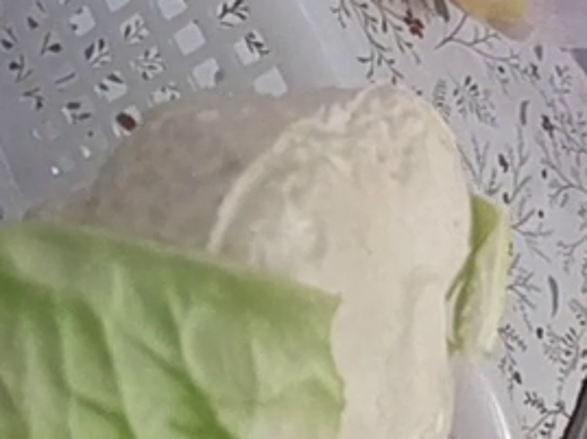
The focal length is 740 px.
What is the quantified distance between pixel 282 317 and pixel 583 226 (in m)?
0.514

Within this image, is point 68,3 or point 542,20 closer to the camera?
point 68,3

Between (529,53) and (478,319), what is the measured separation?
1.567 feet

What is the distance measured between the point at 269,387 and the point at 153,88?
0.128 meters

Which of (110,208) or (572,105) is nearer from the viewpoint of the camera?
(110,208)

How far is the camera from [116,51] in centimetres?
18.3

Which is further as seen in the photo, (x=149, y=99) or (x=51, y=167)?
(x=51, y=167)

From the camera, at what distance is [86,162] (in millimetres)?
197

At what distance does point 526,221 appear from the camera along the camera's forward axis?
1.516 ft

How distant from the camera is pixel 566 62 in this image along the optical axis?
610 mm

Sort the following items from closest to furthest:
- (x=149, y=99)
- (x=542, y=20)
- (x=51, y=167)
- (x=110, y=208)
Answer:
(x=110, y=208)
(x=149, y=99)
(x=51, y=167)
(x=542, y=20)

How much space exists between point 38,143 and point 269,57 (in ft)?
0.255

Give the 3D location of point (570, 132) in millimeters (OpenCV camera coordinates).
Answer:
(222, -65, 565)

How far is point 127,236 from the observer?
7.5 centimetres

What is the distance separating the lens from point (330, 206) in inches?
3.27

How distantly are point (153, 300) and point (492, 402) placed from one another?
13.7 centimetres

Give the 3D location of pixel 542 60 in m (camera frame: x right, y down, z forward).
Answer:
(0.201, -0.122, 0.566)

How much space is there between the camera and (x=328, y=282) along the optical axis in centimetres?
8.0

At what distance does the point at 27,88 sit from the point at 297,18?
0.278 ft

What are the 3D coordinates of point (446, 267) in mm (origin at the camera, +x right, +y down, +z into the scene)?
(23, 7, 109)

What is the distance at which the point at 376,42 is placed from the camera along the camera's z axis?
1.292 ft

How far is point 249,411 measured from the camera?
0.066m

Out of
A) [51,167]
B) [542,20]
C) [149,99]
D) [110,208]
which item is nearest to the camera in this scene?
[110,208]
